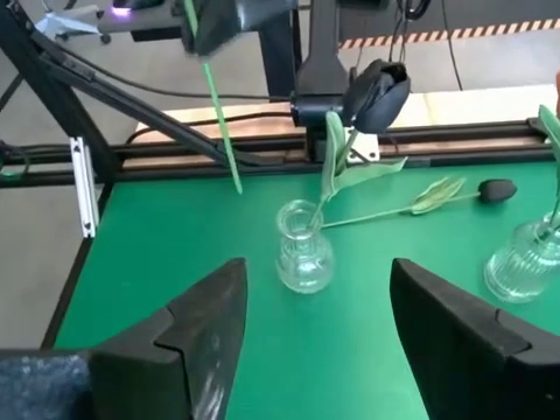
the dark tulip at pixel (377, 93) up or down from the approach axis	up
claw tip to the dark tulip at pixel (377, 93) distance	14.2 centimetres
